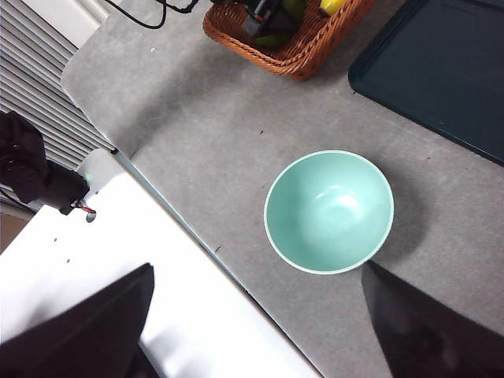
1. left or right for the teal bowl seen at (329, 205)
right
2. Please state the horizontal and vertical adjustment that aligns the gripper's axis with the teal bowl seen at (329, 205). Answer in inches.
right: 3.0, then down: 3.2
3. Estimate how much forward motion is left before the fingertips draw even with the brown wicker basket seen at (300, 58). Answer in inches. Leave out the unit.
12.6
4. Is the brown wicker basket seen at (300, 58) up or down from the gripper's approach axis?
up
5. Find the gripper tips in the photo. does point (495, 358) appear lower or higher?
lower
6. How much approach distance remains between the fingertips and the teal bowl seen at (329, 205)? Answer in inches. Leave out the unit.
9.6
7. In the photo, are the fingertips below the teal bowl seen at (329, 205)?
yes
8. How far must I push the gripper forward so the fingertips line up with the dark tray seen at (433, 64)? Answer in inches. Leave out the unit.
12.2
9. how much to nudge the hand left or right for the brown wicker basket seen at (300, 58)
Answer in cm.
right: 4.7
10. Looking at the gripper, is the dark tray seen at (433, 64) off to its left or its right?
right
